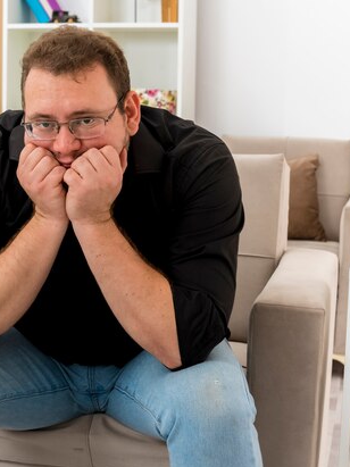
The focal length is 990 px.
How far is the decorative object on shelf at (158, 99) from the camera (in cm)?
420.7
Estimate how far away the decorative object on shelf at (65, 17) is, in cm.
430.5
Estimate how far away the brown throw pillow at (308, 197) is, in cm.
377.9
